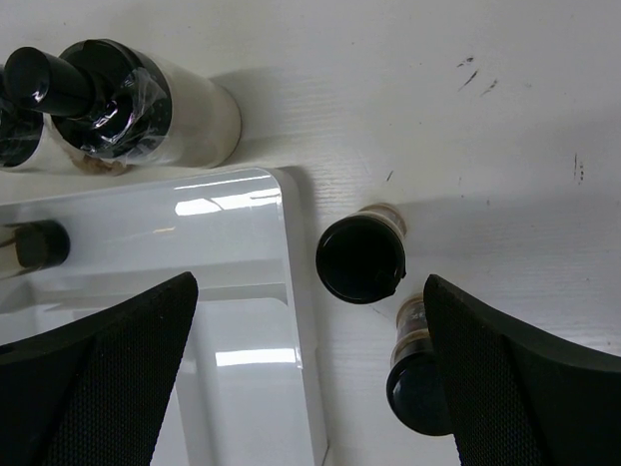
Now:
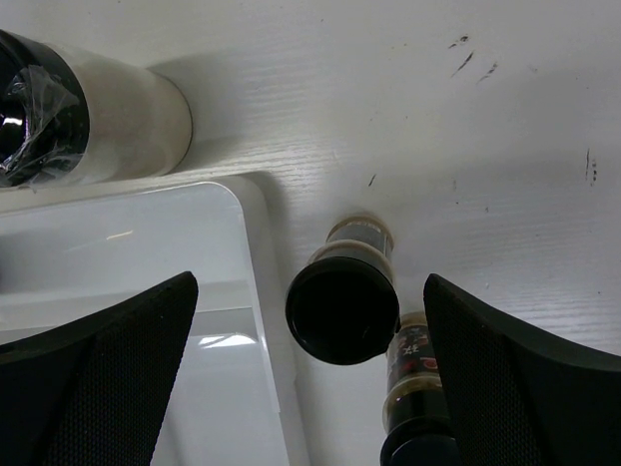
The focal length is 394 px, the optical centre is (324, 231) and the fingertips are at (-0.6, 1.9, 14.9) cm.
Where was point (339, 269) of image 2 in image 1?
[360, 225]
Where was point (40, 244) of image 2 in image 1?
[105, 223]
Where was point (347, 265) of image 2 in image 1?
[367, 222]
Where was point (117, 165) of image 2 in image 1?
[182, 151]
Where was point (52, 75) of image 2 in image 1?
[151, 75]
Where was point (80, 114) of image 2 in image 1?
[167, 105]
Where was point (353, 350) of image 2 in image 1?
[367, 290]
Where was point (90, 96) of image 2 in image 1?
[173, 94]
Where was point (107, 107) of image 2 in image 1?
[183, 103]
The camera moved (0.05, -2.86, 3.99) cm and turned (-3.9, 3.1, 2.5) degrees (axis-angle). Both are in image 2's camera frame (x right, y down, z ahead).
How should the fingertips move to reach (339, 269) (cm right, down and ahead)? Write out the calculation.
Same point in image 1: (360, 225)
Lens distortion: small
Without the rotation = (360, 225) rotated by (3.9, -3.1, -2.5) degrees = (338, 197)
Parallax in y = 197 - 269 = -72 px
Pixels from centre = 197 - 231 = -34 px
Depth = (focal length · move down - pixels from centre · move ahead) / parallax = (394 · (-2.86) - (-34) · 3.99) / (-72) = (-1126.84 - (-135.66)) / (-72) = -991.18 / (-72) = 13.8 cm
Right of the camera = (x - centre x) · depth / focal length = (339 - 324) · 13.8 / 394 = 0.5 cm
Down from the camera = (y - centre y) · depth / focal length = (269 - 231) · 13.8 / 394 = 1.3 cm
From the fingertips = (right, down, depth) - fingertips = (0.5, 1.3, 13.8) - (-0.6, 1.9, 14.9) = (1.1, -0.6, -1.1) cm
Between the fingers? maybe
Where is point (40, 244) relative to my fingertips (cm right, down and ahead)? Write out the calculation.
Same point in image 1: (105, 223)
Lens distortion: small
Without the rotation = (105, 223) rotated by (3.9, -3.1, -2.5) degrees = (75, 206)
Parallax in y = 206 - 244 = -38 px
Pixels from centre = 206 - 231 = -25 px
Depth = (focal length · move down - pixels from centre · move ahead) / parallax = (394 · (-2.86) - (-25) · 3.99) / (-38) = (-1126.84 - (-99.75)) / (-38) = -1027.09 / (-38) = 27.0 cm
Right of the camera ≈ -19.8 cm
Down from the camera ≈ 0.9 cm
From the fingertips = (right, down, depth) - fingertips = (-19.8, 0.9, 27.0) - (-0.6, 1.9, 14.9) = (-19.2, -1.0, 12.1) cm
Between the fingers? no
